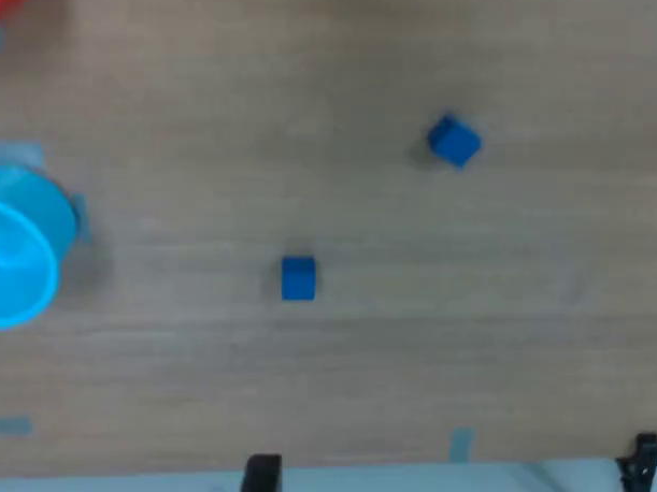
**Depth to the surface at (610,241), please. (in centimeters) A rough figure will do. Reply in plain English.**
The camera is 52 cm from the surface at (610,241).

**Tell me the distance from the viewpoint to the surface at (284,404). (in centimeters) A rough figure will do. Reply in plain English.**
The depth is 58 cm.

**Work out how far the surface at (127,211) is from the camera's viewpoint. (in centimeters) A rough figure will do. Reply in plain English.**
It's about 49 cm away.

